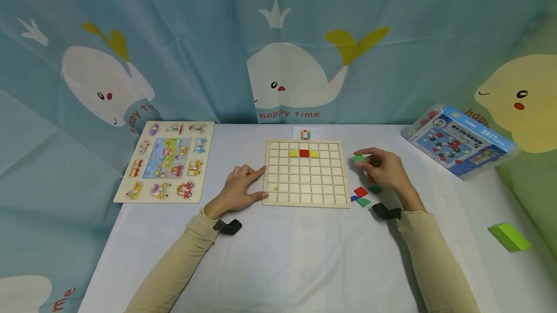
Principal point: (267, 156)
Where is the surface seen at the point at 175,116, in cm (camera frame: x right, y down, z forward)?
(-29.6, -14.2, 66.3)

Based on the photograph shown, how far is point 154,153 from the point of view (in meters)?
0.615

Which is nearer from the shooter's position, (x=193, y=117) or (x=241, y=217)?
(x=241, y=217)

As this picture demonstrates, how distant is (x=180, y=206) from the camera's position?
51.8cm

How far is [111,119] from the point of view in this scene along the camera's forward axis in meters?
0.538

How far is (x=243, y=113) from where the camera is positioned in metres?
0.683

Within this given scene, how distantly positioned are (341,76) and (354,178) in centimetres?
28.9

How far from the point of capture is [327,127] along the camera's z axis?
0.659 meters

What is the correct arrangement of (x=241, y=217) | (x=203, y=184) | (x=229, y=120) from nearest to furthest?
(x=241, y=217) < (x=203, y=184) < (x=229, y=120)

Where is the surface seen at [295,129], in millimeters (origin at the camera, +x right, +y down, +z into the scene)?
(88, -93, 659)

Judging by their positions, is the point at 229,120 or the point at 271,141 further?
the point at 229,120

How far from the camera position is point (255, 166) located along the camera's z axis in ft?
1.889

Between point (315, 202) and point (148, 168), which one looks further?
point (148, 168)

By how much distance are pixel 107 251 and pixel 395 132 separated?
0.842m

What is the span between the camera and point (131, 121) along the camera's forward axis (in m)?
0.650

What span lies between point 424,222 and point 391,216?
2.43 inches

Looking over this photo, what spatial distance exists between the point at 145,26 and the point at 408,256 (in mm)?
749

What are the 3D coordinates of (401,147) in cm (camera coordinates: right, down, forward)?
(39.2, -2.7, 60.6)

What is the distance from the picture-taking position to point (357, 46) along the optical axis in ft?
1.345

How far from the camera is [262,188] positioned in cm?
54.7

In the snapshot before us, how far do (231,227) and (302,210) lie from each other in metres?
0.178

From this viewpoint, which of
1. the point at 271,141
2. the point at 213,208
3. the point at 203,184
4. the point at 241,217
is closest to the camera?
the point at 213,208

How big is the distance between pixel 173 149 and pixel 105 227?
27.9 centimetres
